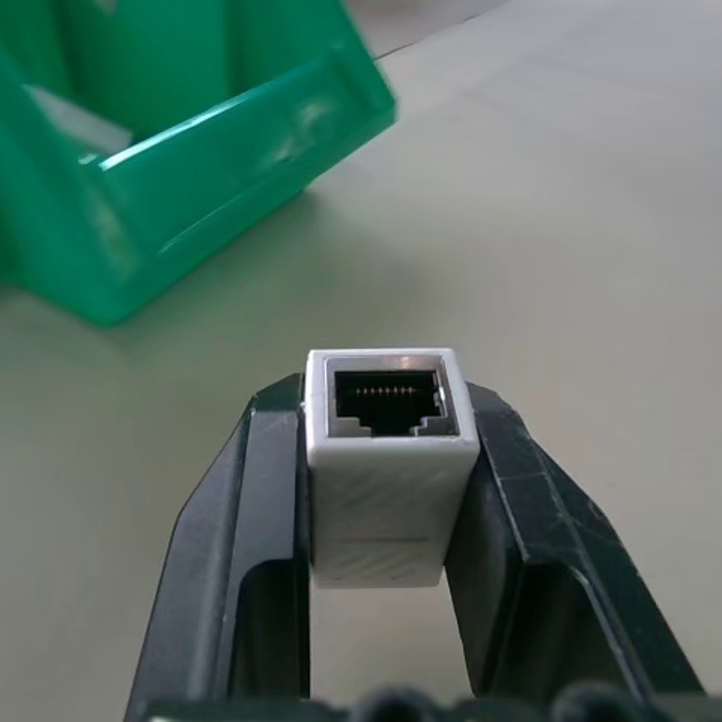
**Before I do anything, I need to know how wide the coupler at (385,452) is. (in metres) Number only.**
0.020

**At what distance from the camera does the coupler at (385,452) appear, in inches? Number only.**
2.7

